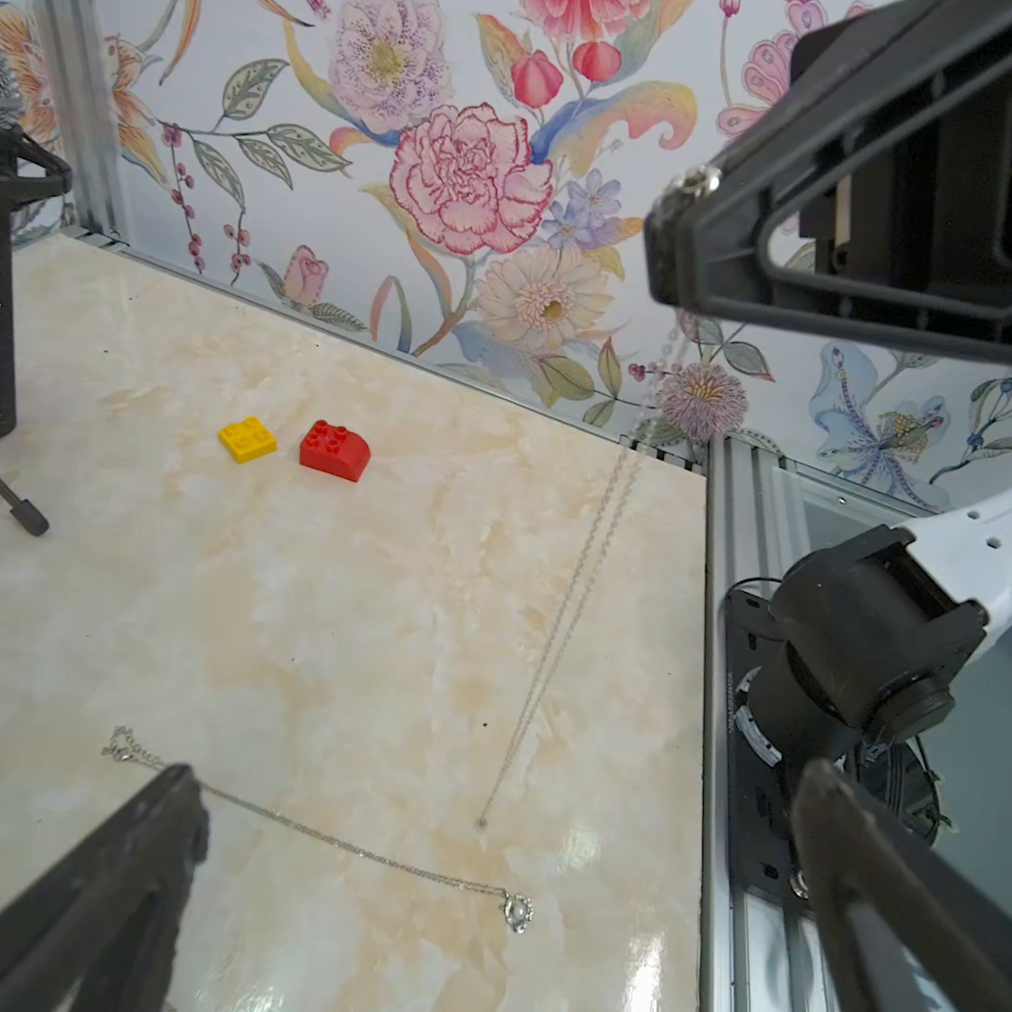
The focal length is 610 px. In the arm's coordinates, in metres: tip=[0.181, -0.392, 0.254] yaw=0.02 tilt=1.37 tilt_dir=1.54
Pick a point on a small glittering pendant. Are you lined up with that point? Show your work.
Small glittering pendant: pixel (514, 908)
Where the gripper would land if lowered straight down: below the picture
Error right in the picture: about 0.060 m
Error up in the picture: about 0.062 m
Picture right, in the arm's axes = (cos(yaw), sin(yaw)) = (cos(0.02), sin(0.02)) = (1.000, 0.020)
Picture up, in the arm's axes = (-sin(yaw), cos(yaw)) = (-0.020, 1.000)
Move = error right * picture right + error up * picture up = 0.060 * (1.000, 0.020) + 0.062 * (-0.020, 1.000) = (0.059, 0.063) m
Goal = tip + move = (0.181, -0.392) + (0.059, 0.063) = (0.240, -0.329) m
Distance to move = sqrt(0.059^2 + 0.063^2) = 0.086 m
Lined up (within 0.02 m)? 0.086 >= 0.02, so no
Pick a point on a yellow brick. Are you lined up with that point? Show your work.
Yellow brick: pixel (249, 441)
Where the gripper would land if lowered straight down: below the picture
Error right in the picture: about -0.149 m
Error up in the picture: about 0.334 m
Picture right, in the arm's axes = (cos(yaw), sin(yaw)) = (cos(0.02), sin(0.02)) = (1.000, 0.020)
Picture up, in the arm's axes = (-sin(yaw), cos(yaw)) = (-0.020, 1.000)
Move = error right * picture right + error up * picture up = -0.149 * (1.000, 0.020) + 0.334 * (-0.020, 1.000) = (-0.156, 0.331) m
Goal = tip + move = (0.181, -0.392) + (-0.156, 0.331) = (0.025, -0.061) m
Distance to move = sqrt((-0.156)^2 + 0.331^2) = 0.366 m
Lined up (within 0.02 m)? 0.366 >= 0.02, so no
